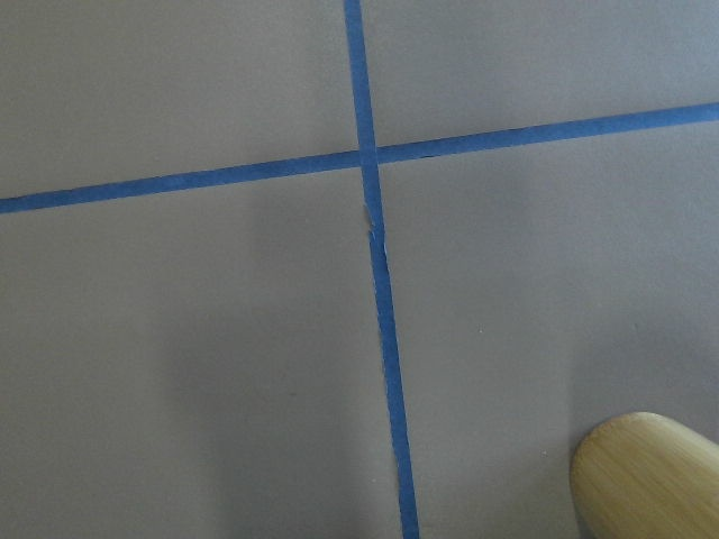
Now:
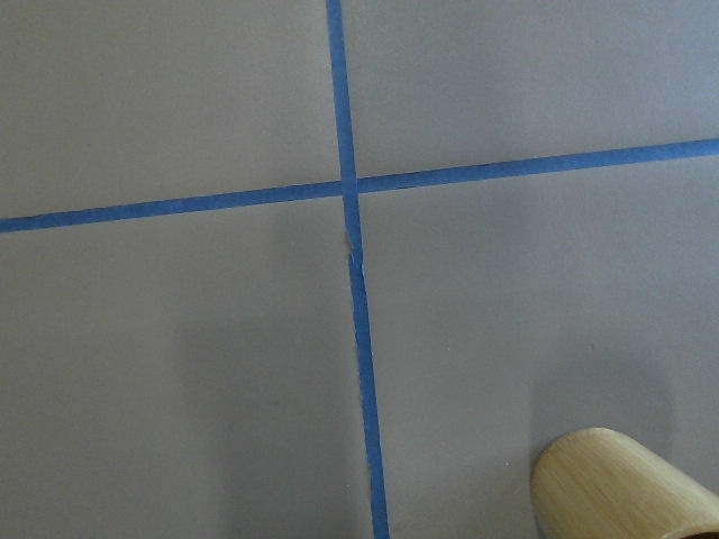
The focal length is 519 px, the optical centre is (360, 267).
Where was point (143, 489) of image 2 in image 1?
[152, 489]
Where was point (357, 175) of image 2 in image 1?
[377, 144]
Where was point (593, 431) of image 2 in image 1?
[639, 417]
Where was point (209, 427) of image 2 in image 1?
[222, 421]
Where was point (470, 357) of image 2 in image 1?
[503, 340]
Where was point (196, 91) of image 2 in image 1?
[195, 53]
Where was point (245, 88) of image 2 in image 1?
[250, 48]
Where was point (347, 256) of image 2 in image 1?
[368, 233]
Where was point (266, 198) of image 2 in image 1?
[277, 171]
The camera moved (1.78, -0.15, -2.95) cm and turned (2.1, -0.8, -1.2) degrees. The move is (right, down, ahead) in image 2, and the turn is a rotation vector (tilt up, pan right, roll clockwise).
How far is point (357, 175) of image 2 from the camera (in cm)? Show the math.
In image 1: (377, 144)
Lens distortion: small
Corrected for the turn = (377, 144) rotated by (-2.1, 0.8, 1.2) degrees = (386, 164)
Parallax in x = 386 − 357 = 29 px
Pixels from centre = 386 − 360 = 26 px
Depth = (focal length × move right − pixels from centre × move ahead) ÷ parallax = (519 × 1.78 − 26 × (-2.95)) ÷ 29 = (923.82 − (-76.7)) ÷ 29 = 1000.52 ÷ 29 = 34.5 cm
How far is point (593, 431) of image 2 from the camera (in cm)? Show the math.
In image 1: (639, 417)
Lens distortion: small
Corrected for the turn = (639, 417) rotated by (-2.1, 0.8, 1.2) degrees = (648, 445)
Parallax in x = 648 − 593 = 55 px
Pixels from centre = 648 − 360 = 288 px
Depth = (focal length × move right − pixels from centre × move ahead) ÷ parallax = (519 × 1.78 − 288 × (-2.95)) ÷ 55 = (923.82 − (-849.6)) ÷ 55 = 1773.42 ÷ 55 = 32.2 cm
